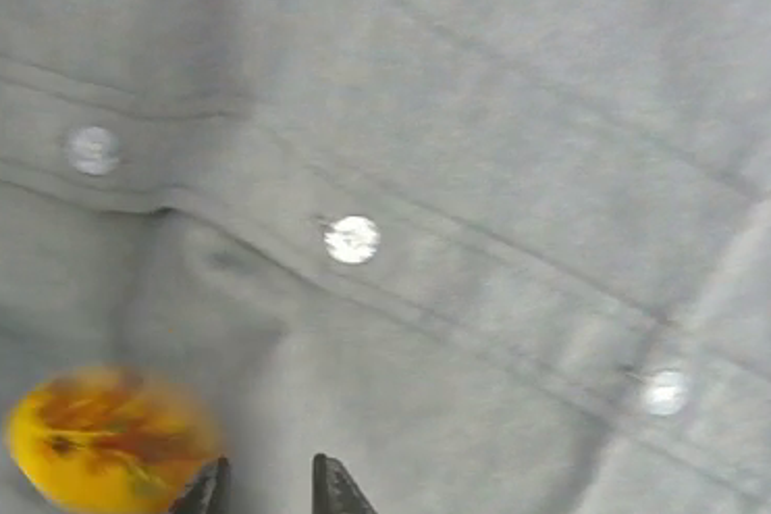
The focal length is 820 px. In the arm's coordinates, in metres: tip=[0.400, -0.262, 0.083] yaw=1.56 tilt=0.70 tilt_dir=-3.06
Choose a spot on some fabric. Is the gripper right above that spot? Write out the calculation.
Fabric: pixel (616, 105)
Spot straight below the gripper: (293, 393)
Error right in the picture ~ 0.079 m
Error up in the picture ~ 0.072 m
Picture right, in the arm's axes = (cos(yaw), sin(yaw)) = (cos(1.56), sin(1.56)) = (0.011, 1.000)
Picture up, in the arm's axes = (-sin(yaw), cos(yaw)) = (-1.000, 0.011)
Move = error right * picture right + error up * picture up = 0.079 * (0.011, 1.000) + 0.072 * (-1.000, 0.011) = (-0.071, 0.080) m
Target = tip + move = (0.400, -0.262) + (-0.071, 0.080) = (0.329, -0.182) m
Distance to move = sqrt((-0.071)**2 + 0.080**2) = 0.107 m
Lined up (within 0.02 m)? 0.107 >= 0.02, so no
